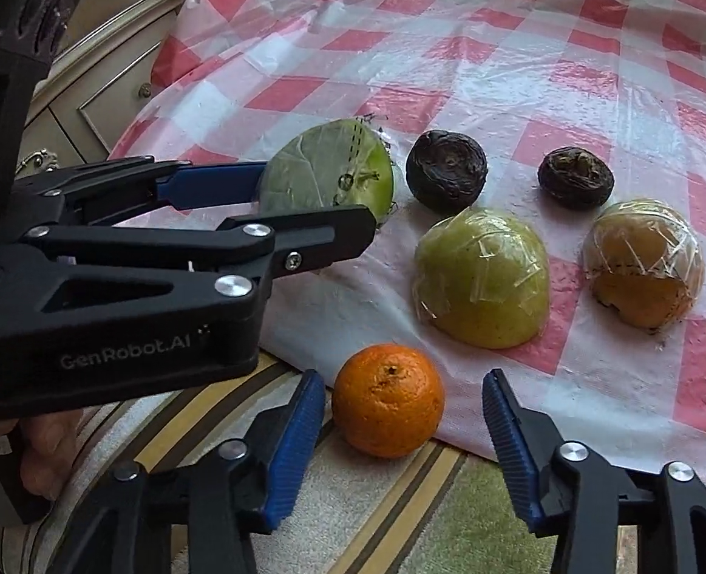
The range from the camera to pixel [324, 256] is 108 mm.
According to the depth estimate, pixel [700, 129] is 175 mm from the camera.
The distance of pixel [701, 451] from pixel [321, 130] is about 206 mm.
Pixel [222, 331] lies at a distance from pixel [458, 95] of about 238 mm.
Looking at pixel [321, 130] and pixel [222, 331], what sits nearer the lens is pixel [222, 331].
